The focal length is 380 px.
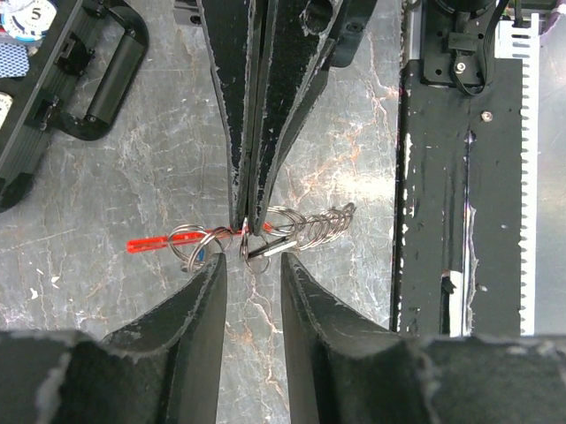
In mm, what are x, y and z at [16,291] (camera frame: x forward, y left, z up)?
(361, 266, -79)

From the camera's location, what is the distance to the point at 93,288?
36.4 cm

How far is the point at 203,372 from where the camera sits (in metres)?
0.091

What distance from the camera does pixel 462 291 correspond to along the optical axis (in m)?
0.375

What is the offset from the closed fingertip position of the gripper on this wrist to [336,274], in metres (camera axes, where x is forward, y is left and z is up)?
(0.226, -0.063, -0.041)

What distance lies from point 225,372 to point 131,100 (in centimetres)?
28.8

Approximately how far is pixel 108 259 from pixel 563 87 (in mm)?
485

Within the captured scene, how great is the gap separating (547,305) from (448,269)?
0.097 m

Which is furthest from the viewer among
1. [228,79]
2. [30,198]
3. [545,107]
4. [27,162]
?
[545,107]

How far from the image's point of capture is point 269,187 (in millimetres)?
139

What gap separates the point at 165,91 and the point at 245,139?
297 millimetres

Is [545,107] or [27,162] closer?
[27,162]

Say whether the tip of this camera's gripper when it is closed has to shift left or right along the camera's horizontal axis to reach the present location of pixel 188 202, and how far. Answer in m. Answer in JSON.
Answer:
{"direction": "left", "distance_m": 0.082}

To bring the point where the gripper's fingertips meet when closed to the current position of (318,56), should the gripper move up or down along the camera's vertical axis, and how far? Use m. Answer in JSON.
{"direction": "up", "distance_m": 0.065}

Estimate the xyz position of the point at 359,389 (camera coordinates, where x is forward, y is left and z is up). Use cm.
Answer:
(4.9, -1.0, -2.3)

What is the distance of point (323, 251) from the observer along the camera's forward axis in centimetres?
37.6

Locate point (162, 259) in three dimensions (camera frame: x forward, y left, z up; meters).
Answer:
(0.369, 0.119, -0.047)

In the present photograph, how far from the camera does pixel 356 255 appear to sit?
14.84 inches

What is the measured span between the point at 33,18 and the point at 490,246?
477 millimetres

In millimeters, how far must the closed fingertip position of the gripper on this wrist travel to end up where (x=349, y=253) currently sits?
241

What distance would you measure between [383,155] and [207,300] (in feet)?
1.060

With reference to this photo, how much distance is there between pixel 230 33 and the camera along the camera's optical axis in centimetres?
11.0

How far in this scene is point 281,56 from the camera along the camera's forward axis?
0.367 feet

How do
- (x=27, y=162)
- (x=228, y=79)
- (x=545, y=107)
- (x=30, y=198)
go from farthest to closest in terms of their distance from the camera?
(x=545, y=107), (x=30, y=198), (x=27, y=162), (x=228, y=79)

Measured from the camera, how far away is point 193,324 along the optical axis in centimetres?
8.1

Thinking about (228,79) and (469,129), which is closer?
(228,79)

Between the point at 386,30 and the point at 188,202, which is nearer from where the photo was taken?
the point at 188,202
